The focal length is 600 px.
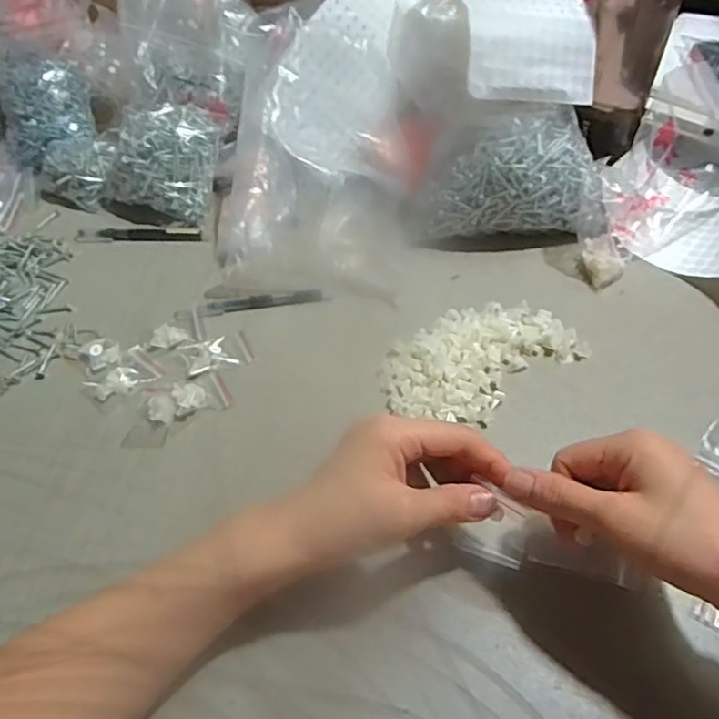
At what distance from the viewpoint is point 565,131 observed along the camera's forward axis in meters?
0.55

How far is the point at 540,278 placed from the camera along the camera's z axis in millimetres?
551

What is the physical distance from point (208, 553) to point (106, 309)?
295 millimetres

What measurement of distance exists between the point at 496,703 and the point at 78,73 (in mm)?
735

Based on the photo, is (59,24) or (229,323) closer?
(229,323)

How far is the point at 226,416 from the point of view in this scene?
1.543 ft

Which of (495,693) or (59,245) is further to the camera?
(59,245)

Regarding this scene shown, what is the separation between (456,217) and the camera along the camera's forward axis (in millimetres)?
552

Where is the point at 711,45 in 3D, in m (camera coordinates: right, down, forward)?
(0.392, -0.351, 0.672)

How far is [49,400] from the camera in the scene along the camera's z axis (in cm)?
48.6

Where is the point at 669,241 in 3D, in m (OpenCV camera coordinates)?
(0.290, -0.110, 0.564)

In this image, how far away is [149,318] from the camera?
53.4cm

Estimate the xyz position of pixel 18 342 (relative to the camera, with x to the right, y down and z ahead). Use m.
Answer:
(-0.297, -0.015, 0.525)

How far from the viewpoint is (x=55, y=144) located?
0.65 m

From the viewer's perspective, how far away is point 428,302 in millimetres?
537

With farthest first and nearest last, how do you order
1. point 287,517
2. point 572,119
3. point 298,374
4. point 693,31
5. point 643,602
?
point 693,31
point 572,119
point 298,374
point 643,602
point 287,517

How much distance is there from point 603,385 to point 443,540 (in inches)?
7.44

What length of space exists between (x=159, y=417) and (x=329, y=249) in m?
0.22

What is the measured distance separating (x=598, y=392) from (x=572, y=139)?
0.24 m

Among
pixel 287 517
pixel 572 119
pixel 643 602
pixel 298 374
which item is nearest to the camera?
pixel 287 517

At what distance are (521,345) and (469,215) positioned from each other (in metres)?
0.14

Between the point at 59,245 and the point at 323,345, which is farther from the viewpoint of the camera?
the point at 59,245

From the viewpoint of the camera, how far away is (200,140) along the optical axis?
0.61 m
